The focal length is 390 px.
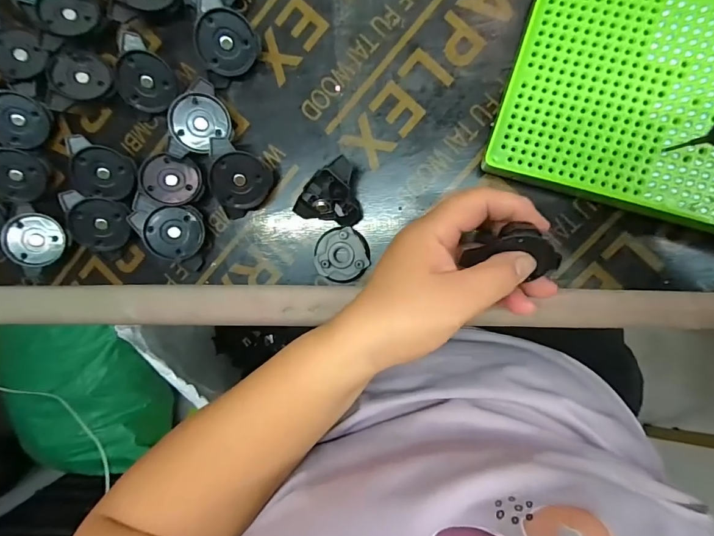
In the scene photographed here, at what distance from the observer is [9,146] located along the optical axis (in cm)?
31.1

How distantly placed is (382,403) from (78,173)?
0.969 ft

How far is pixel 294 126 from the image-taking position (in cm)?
29.9

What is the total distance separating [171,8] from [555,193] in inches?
12.48

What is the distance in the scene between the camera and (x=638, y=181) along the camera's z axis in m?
0.252

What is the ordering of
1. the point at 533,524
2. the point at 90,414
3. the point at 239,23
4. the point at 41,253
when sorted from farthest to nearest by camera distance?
the point at 90,414
the point at 41,253
the point at 239,23
the point at 533,524

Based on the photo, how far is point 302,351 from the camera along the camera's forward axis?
0.247 meters

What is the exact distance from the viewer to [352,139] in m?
0.292

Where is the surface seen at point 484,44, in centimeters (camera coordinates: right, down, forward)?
(9.0, -15.8, 26.9)

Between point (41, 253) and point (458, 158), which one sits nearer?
point (458, 158)

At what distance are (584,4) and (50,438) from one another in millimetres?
1171

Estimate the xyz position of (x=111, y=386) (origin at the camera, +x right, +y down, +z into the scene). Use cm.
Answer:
(-60.4, 29.0, 96.5)

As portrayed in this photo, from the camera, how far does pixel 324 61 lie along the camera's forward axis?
0.290 metres

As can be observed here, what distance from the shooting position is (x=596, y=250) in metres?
0.272

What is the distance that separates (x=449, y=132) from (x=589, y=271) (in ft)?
0.464

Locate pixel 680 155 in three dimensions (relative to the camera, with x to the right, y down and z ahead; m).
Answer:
(0.209, -0.073, 0.245)

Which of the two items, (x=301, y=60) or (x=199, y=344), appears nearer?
(x=301, y=60)

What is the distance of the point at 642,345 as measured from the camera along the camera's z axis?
3.296 feet

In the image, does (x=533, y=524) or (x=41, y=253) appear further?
(x=41, y=253)

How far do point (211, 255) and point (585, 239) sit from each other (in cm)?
28.5

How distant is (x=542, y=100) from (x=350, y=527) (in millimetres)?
283

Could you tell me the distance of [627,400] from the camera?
36.7cm

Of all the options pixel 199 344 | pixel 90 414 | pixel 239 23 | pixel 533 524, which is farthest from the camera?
pixel 90 414
